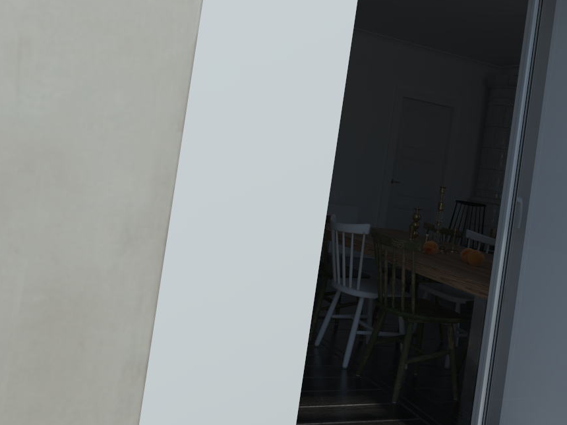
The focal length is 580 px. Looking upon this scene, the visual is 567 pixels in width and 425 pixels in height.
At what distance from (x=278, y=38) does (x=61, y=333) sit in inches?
25.3

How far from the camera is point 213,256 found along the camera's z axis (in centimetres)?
111

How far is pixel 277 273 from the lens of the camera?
1.17 metres

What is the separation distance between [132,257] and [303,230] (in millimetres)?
358

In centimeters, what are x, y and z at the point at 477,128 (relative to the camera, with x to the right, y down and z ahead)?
(296, -129, 872)

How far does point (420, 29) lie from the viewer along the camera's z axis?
7214mm

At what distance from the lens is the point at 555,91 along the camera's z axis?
1520 centimetres

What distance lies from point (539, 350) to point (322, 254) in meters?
12.3

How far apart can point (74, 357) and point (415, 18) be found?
6598 mm

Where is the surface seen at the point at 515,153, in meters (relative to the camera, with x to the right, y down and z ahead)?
(0.92, -0.23, 2.25)

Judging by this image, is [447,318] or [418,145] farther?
[418,145]

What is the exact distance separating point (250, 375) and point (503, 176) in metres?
7.83

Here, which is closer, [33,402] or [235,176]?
[33,402]

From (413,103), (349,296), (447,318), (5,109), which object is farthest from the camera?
(413,103)

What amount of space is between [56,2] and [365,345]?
3.43m

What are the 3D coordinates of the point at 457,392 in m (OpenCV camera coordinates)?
(0.93, 0.95, 3.17)

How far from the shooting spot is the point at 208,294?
44.0 inches

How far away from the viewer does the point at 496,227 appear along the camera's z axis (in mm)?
8265

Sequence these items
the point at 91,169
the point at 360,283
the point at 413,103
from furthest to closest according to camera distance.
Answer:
1. the point at 413,103
2. the point at 360,283
3. the point at 91,169

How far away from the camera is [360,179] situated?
26.4 ft

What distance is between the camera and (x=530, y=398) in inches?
569

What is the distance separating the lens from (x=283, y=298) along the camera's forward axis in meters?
1.18

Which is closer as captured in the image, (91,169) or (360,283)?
(91,169)
